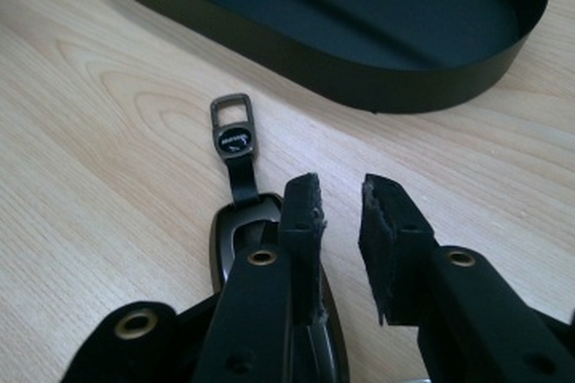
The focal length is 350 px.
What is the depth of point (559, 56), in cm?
19.6
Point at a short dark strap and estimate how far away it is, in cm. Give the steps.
Pixel: (240, 165)
Endpoints: (230, 184), (255, 179)
Apparent span = sqrt((255 - 230)**2 + (184 - 179)**2) = 25 px
Actual span ~ 1.1 cm
Distance = focal length * actual span / apparent span = 350 * 1.1 / 25 = 15.4 cm
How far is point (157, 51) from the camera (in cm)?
20.7
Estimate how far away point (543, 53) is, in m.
0.20
